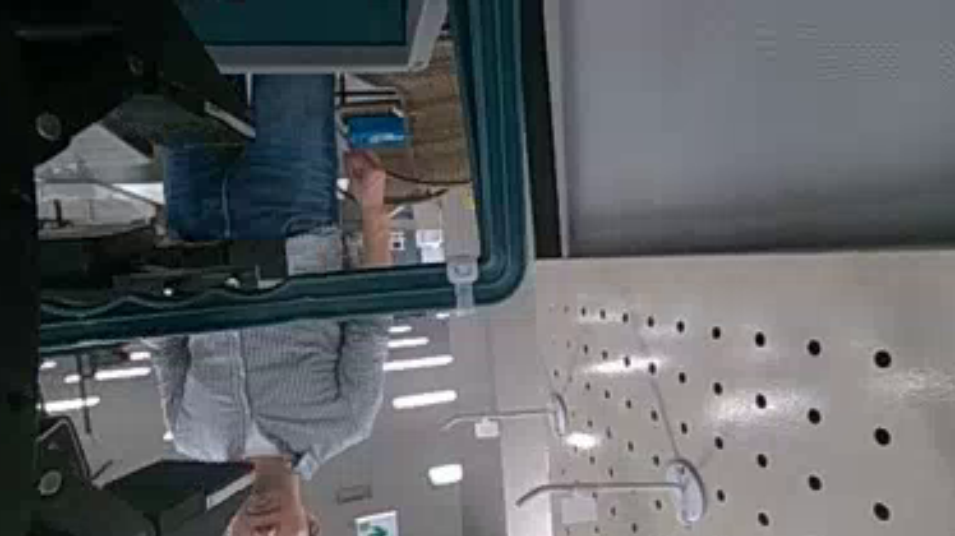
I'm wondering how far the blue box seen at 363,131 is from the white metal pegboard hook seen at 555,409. Straight line: 68.7in.
